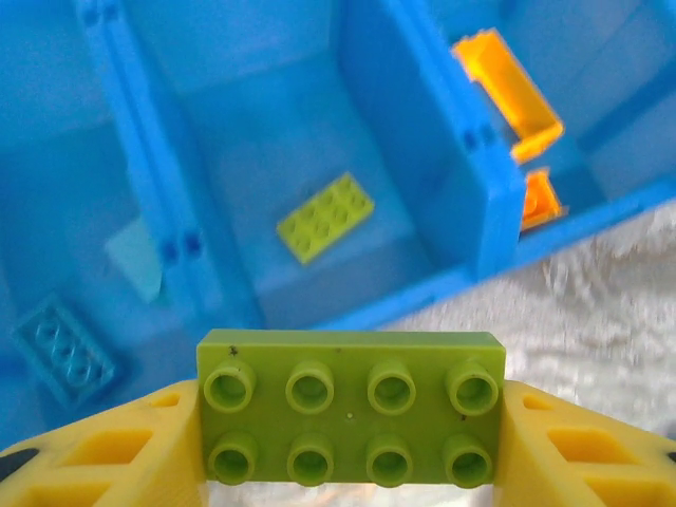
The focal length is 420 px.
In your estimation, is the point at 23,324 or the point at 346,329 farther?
the point at 23,324

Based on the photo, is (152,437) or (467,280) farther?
(467,280)

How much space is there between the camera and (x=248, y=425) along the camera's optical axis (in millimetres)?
84

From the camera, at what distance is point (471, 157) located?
0.201 m

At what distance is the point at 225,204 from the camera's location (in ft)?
0.985

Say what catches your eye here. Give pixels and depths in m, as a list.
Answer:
- lime green brick [351, 359]: 0.082 m
- light blue brick [63, 349]: 0.253 m

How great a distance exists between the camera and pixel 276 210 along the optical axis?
11.90 inches

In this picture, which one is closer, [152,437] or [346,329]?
[152,437]

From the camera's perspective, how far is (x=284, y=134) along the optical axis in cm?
31.7

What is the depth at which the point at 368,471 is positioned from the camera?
0.082 meters

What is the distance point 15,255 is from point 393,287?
263 mm

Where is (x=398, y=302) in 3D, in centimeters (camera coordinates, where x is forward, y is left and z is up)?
(23.8, -3.2, -2.8)

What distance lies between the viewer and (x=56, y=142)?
301 mm

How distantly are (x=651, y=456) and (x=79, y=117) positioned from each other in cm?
35.2

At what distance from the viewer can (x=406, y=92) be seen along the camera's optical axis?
0.784 ft

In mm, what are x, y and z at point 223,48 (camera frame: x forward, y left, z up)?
(287, 84, 144)

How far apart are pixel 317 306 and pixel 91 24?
0.204m

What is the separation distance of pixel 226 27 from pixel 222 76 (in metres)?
0.043
